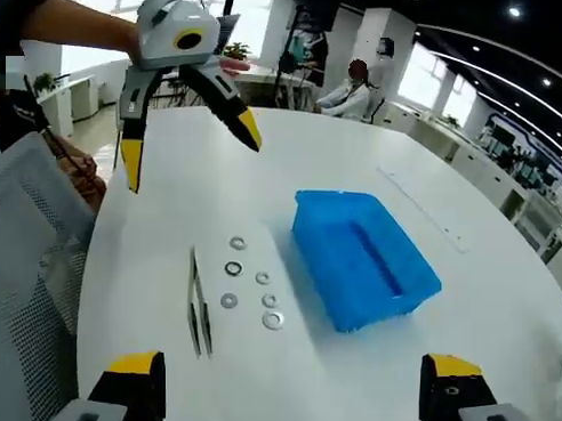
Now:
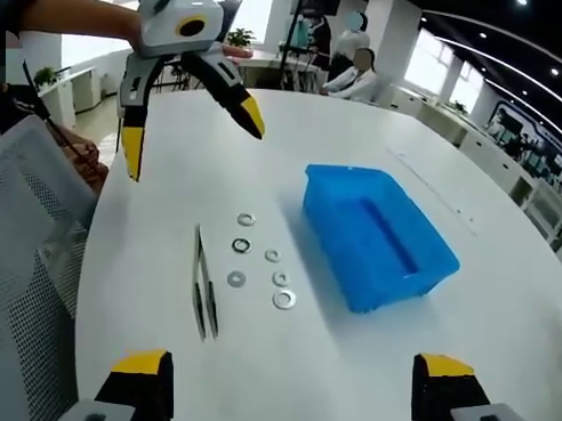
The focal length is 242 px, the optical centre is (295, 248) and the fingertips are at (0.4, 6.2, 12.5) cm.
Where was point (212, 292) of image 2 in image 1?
[206, 313]
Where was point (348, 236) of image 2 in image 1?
[335, 261]
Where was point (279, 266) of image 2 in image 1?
[269, 288]
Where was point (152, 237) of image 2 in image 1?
[149, 258]
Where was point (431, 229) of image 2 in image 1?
[416, 253]
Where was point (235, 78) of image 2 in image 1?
[232, 91]
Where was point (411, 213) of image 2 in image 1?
[397, 237]
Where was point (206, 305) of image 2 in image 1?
[200, 325]
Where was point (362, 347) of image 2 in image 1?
[347, 364]
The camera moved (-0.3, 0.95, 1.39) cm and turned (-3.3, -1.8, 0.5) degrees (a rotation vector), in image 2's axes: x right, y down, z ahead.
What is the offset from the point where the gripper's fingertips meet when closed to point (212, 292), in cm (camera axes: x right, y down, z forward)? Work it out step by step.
In image 1: (206, 313)
Lens distortion: small
With the camera's turn undone = (206, 313) rotated by (3.3, 1.8, -0.5) degrees = (216, 298)
Parallax in y = 298 - 292 = 6 px, too small to triangulate
Depth by eye ≈ 19.2 cm
Right of the camera ≈ -7.0 cm
Down from the camera ≈ 3.7 cm
From the fingertips = (right, down, depth) - fingertips = (-7.0, 3.7, 19.2) - (0.4, 6.2, 12.5) = (-7.4, -2.5, 6.7) cm
Between the fingers? no
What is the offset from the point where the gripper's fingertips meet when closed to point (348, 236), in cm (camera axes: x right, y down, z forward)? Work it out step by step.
In image 1: (335, 261)
Lens distortion: small
With the camera's turn undone = (335, 261) rotated by (3.3, 1.8, -0.5) degrees = (343, 247)
Parallax in y = 247 - 236 = 11 px
Pixels from centre = 247 - 248 = -1 px
Depth = (focal length × move down - pixels from centre × move ahead) / parallax = (242 × 0.95 - (-1) × 1.39) / 11 = (229.9 - (-1.39)) / 11 = 231.29 / 11 = 21.0 cm
Right of the camera = (x - centre x) × depth / focal length = (348 - 295) × 21.0 / 242 = 4.6 cm
Down from the camera = (y - centre y) × depth / focal length = (236 - 248) × 21.0 / 242 = -1.0 cm
From the fingertips = (right, down, depth) - fingertips = (4.6, -1.0, 21.0) - (0.4, 6.2, 12.5) = (4.2, -7.2, 8.5) cm
Between the fingers? no
